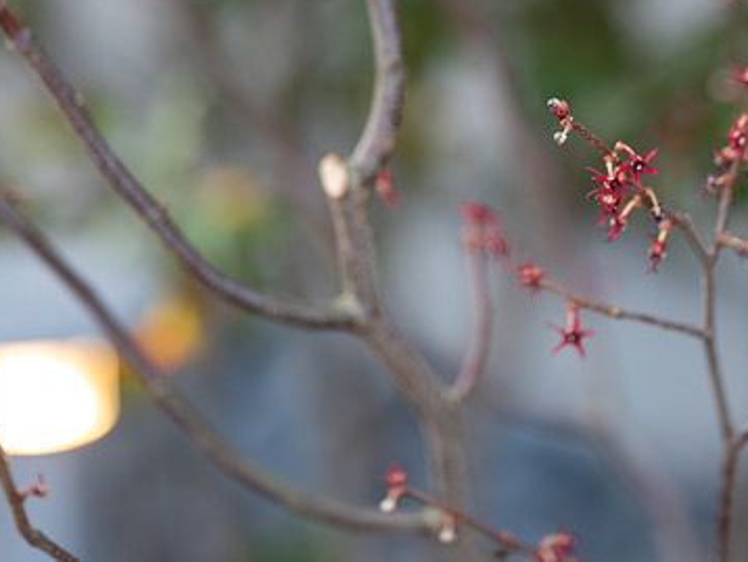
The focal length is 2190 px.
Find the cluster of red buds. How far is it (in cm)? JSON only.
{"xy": [619, 184], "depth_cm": 74.8}
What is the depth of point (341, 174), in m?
0.846
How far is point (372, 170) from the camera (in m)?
0.849
